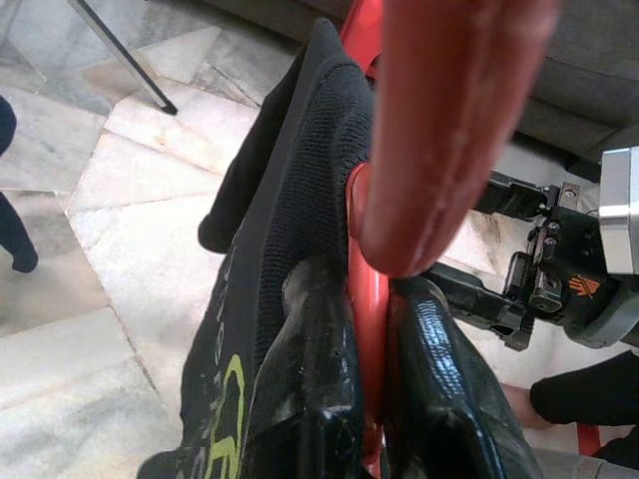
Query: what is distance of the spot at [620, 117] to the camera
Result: 41.4 in
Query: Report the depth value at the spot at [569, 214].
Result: 7.9 in
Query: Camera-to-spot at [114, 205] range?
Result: 34.6 in
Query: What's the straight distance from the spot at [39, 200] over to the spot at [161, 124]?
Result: 12.8 in
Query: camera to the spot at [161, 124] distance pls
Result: 39.6 in
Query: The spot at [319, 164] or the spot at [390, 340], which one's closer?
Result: The spot at [390, 340]
